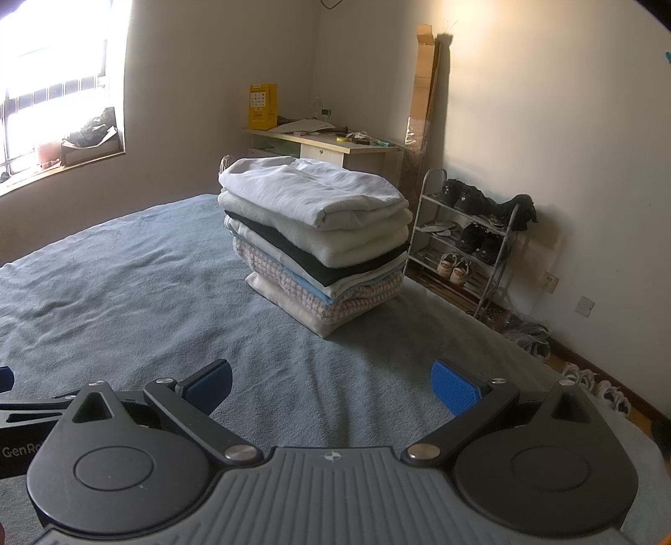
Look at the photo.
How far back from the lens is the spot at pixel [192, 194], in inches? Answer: 63.1 in, roughly.
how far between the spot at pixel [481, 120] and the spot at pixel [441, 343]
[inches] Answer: 46.6 in
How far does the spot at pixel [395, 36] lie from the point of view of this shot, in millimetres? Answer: It's roughly 1250 mm from the lens.
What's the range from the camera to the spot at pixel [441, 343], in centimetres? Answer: Around 55.1 cm.
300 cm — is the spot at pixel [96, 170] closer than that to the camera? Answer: Yes.
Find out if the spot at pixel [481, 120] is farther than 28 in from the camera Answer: Yes.
